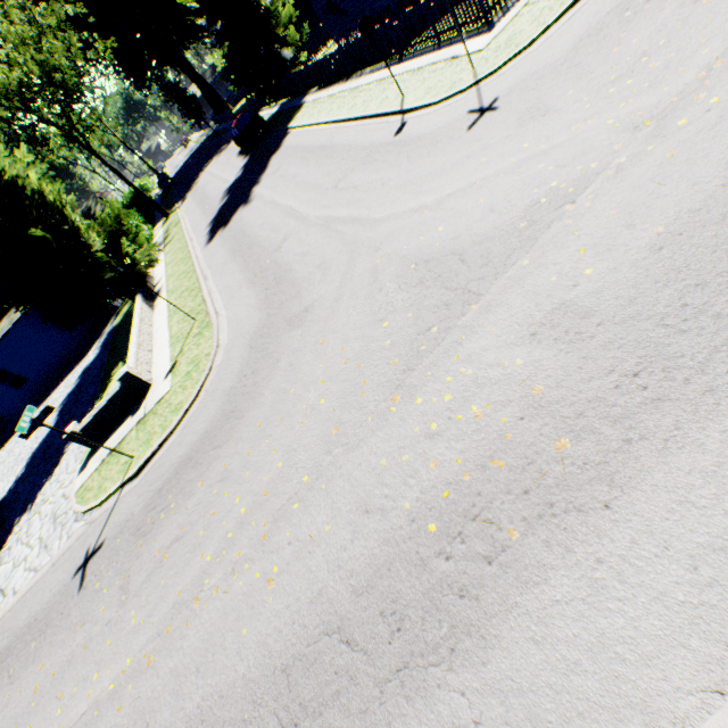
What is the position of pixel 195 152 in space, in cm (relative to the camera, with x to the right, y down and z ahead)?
(-2776, -3467, 5981)

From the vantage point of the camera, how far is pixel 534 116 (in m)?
7.05

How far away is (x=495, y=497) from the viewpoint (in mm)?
3789

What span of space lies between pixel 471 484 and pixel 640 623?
1682mm

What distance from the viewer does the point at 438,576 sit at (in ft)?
12.2

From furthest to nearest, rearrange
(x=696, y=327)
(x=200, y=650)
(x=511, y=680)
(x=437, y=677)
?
(x=200, y=650) > (x=696, y=327) > (x=437, y=677) > (x=511, y=680)

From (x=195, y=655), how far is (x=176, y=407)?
19.6 ft

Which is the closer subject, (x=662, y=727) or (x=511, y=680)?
(x=662, y=727)

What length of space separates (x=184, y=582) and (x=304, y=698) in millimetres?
3052

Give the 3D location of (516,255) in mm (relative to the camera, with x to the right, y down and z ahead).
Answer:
(2272, -1613, 5406)

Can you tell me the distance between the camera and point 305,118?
19812mm

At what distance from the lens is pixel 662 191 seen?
4.52 meters

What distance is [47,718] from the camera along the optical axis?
20.1 ft

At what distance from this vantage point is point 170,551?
6.59 meters

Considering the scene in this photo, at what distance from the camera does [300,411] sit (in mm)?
6477

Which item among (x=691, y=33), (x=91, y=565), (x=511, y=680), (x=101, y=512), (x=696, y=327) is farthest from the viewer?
(x=101, y=512)

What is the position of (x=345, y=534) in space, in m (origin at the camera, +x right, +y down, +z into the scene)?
(-0.24, 2.16, 4.62)

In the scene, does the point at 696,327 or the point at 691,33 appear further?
the point at 691,33

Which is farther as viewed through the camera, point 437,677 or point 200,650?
point 200,650

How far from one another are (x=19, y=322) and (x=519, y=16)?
28.1m

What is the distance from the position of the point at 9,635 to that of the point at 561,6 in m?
19.7

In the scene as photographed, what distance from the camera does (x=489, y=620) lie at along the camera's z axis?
3.27 meters

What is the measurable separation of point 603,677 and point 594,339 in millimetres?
3030
